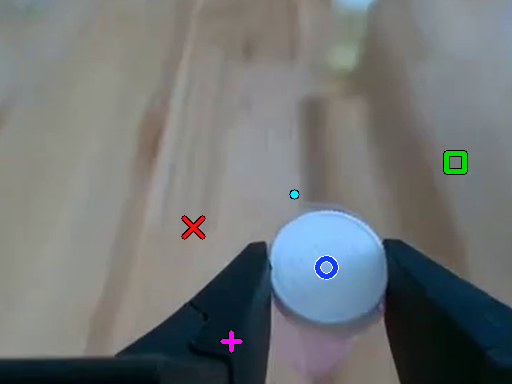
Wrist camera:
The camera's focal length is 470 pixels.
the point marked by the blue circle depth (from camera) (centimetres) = 10
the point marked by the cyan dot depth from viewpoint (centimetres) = 26
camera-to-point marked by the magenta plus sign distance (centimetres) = 6
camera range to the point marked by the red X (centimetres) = 25
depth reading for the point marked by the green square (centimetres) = 28
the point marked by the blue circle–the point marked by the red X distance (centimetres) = 16
